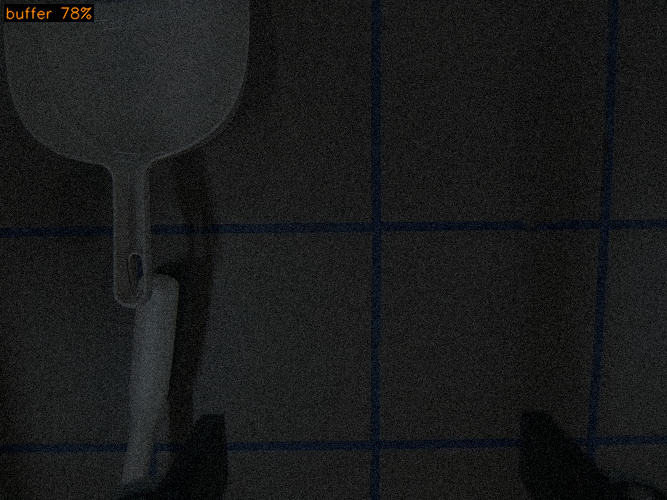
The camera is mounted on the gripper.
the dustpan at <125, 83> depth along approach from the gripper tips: 337 millimetres
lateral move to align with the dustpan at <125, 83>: 223 millimetres left
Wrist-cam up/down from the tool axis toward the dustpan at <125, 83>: up
